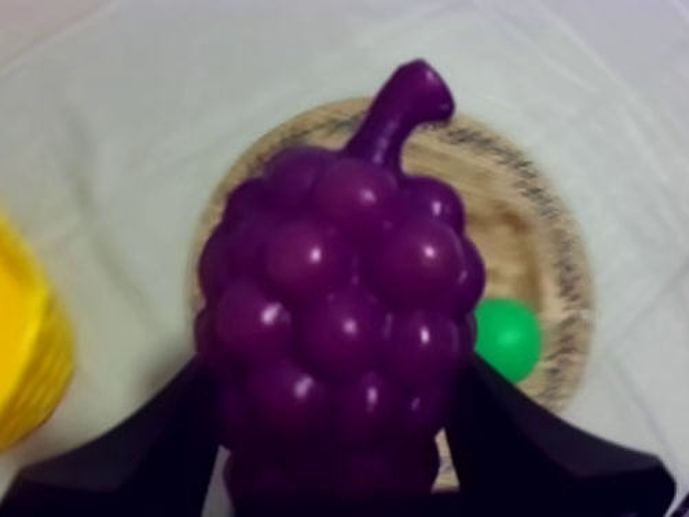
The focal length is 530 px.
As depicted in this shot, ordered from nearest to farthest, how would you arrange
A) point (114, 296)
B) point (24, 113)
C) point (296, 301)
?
point (296, 301) → point (114, 296) → point (24, 113)

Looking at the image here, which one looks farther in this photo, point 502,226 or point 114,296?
point 502,226

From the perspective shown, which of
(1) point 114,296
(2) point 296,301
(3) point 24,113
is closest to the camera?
(2) point 296,301

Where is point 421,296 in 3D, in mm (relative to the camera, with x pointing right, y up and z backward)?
(15, -7, -105)

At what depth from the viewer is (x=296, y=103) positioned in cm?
45.7

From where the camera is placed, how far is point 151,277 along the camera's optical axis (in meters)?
0.401

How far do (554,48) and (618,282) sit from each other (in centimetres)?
25.9

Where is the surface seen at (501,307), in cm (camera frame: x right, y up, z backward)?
(11.0, -3.4, -36.2)

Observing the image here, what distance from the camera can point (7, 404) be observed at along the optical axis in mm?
261

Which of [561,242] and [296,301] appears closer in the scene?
[296,301]

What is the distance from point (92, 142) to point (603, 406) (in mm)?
501

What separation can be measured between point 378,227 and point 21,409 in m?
0.297

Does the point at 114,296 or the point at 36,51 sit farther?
the point at 36,51

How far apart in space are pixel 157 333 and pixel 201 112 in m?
0.197

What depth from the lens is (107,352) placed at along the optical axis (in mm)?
379

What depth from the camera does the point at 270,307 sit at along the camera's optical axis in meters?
0.106

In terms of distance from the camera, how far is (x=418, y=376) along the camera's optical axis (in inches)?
4.21

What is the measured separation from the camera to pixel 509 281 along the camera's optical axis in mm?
425

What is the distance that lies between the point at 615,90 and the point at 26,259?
0.569 m

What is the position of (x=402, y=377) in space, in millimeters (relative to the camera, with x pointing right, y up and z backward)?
(12, -24, -107)

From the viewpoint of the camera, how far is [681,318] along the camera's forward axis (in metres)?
0.436

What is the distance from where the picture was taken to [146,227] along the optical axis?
0.412 meters

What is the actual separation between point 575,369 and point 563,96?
273mm
